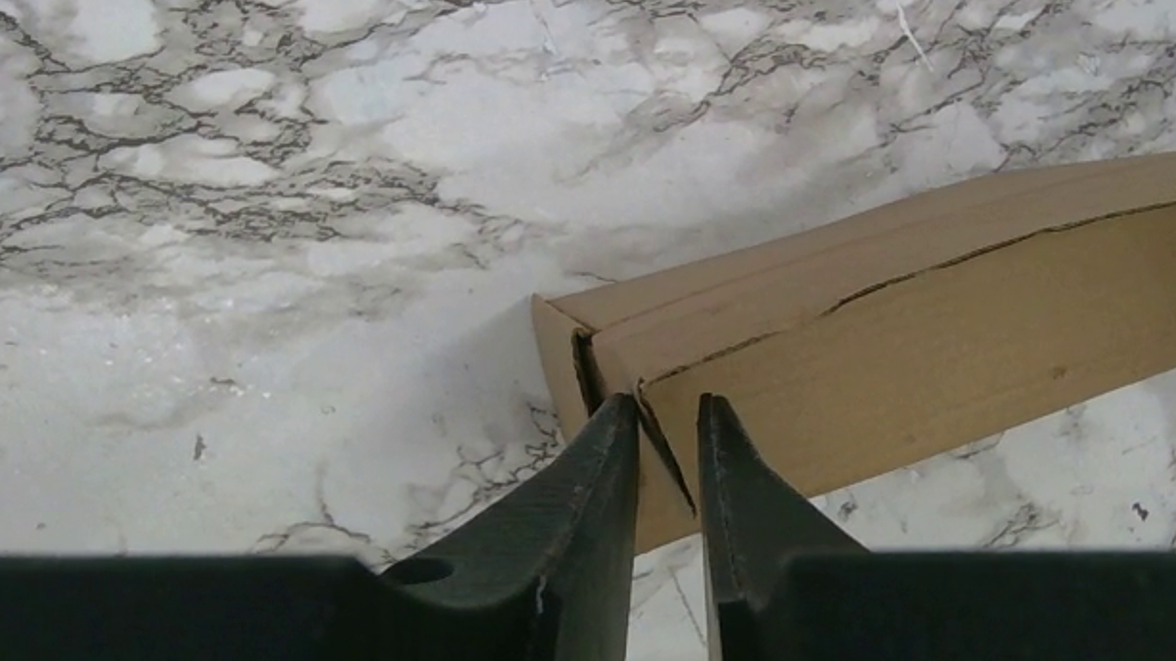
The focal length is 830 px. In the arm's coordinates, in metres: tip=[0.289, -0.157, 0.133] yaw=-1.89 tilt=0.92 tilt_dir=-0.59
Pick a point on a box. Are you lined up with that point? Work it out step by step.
Box: at (901, 330)
Spot straight below the gripper: (565, 371)
Offset right in the picture ≈ 0.058 m
Offset up in the picture ≈ 0.014 m
Picture right, in the arm's axes = (cos(yaw), sin(yaw)) = (cos(-1.89), sin(-1.89)) = (-0.314, -0.949)
Picture up, in the arm's axes = (-sin(yaw), cos(yaw)) = (0.949, -0.314)
Move = offset right * picture right + offset up * picture up = 0.058 * (-0.314, -0.949) + 0.014 * (0.949, -0.314) = (-0.005, -0.059) m
Target = tip + move = (0.289, -0.157) + (-0.005, -0.059) = (0.284, -0.216) m
Length of the move = sqrt((-0.005)^2 + (-0.059)^2) = 0.059 m
Lined up (within 0.02 m)? 0.059 >= 0.02, so no
